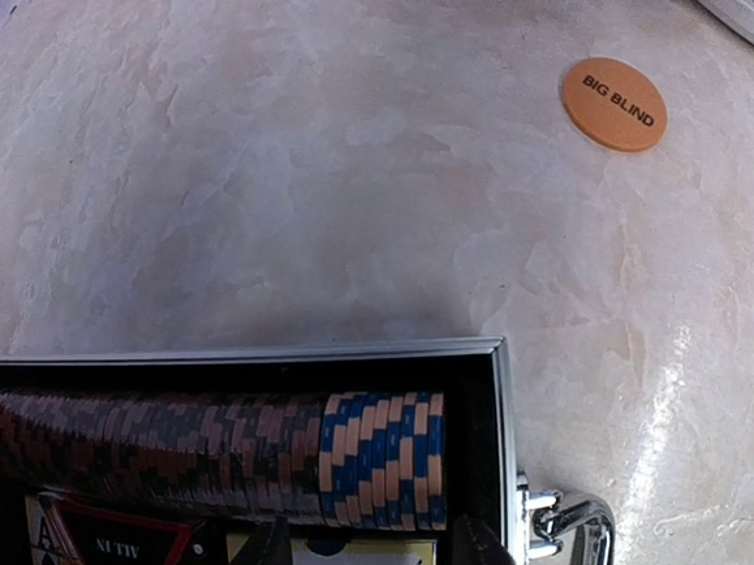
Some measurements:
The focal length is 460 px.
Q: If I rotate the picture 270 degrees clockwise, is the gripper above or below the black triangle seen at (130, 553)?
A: Above
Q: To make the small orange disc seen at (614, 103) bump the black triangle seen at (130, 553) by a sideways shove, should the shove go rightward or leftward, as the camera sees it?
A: Leftward
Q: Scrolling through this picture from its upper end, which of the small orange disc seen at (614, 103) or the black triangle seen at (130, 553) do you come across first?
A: The small orange disc
